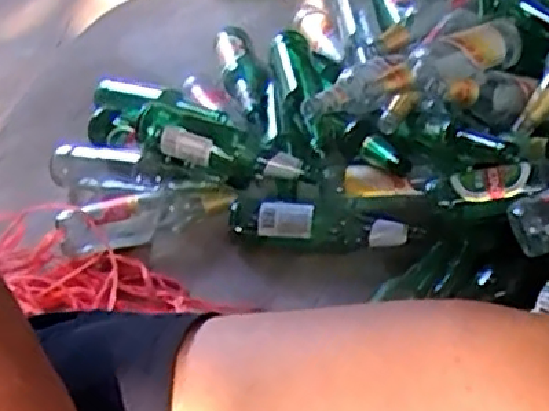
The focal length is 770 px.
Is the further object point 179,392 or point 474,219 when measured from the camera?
point 474,219

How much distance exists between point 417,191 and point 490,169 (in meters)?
0.108

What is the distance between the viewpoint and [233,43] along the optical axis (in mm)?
1420

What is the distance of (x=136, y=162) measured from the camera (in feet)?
3.829

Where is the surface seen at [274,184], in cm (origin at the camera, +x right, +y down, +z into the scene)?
(0.0, -3.0, 112.9)

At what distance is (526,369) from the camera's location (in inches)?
11.44

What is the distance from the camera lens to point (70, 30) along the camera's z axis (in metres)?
1.683

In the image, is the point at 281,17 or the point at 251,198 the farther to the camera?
the point at 281,17

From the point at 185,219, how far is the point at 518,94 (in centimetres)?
50.8

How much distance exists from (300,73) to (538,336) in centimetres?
98.7

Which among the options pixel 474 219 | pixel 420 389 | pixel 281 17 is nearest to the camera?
pixel 420 389

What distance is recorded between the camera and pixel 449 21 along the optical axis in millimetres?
1192

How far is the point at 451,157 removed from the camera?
3.304 ft

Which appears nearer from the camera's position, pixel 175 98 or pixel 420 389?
pixel 420 389

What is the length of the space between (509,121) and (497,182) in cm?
14.9

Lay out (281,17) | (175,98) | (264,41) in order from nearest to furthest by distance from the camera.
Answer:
1. (175,98)
2. (264,41)
3. (281,17)

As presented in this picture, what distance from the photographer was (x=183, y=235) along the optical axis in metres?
1.122

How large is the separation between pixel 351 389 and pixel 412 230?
0.736 meters

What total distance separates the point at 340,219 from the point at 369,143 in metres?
0.116

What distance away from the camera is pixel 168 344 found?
364 millimetres

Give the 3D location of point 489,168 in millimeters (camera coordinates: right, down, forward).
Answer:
(277, -48, 977)

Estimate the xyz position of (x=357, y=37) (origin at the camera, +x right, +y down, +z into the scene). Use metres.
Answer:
(0.147, -0.299, 1.370)

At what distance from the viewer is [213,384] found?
1.109ft
